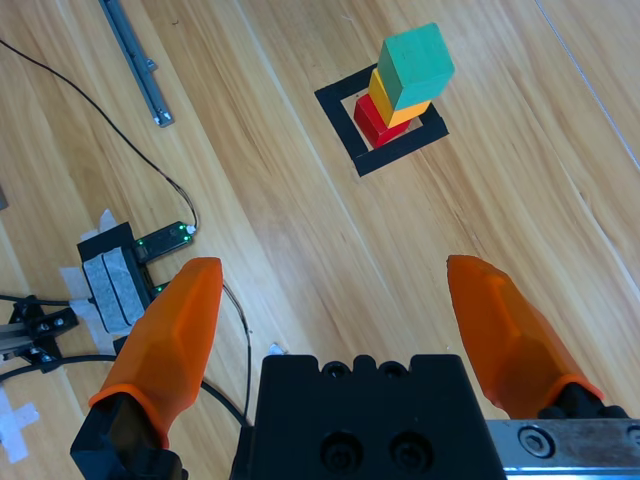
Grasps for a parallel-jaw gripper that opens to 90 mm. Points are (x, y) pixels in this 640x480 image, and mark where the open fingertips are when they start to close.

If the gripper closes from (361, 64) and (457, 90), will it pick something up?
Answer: Yes

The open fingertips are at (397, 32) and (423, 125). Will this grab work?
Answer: Yes

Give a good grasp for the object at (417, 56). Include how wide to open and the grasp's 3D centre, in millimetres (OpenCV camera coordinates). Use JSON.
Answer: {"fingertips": [[391, 32], [419, 127]], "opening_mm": 83, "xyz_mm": [68, -134, 310]}

